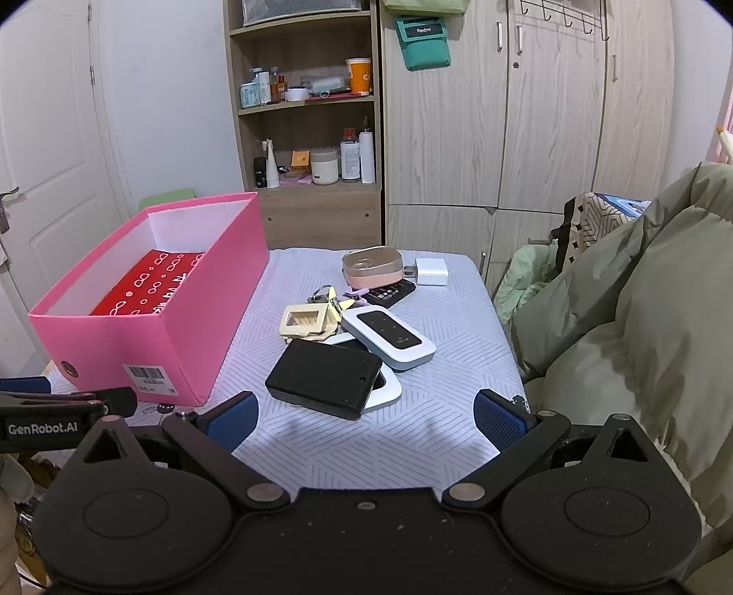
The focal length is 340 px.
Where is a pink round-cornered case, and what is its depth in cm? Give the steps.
Location: (371, 267)
Endpoints: (343, 273), (402, 262)
Apparent span = sqrt((402 - 343)^2 + (273 - 262)^2) = 60 px
Real span: about 7.3 cm
Depth = focal length * real span / apparent span = 340 * 7.3 / 60 = 41.4 cm
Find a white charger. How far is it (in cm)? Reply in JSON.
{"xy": [431, 271], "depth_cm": 42.3}
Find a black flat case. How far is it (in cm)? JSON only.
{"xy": [322, 378], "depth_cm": 27.2}
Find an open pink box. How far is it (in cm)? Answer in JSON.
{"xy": [150, 348], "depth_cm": 22.6}
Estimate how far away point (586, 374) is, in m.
0.321
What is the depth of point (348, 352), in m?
0.293
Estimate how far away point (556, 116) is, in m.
0.849
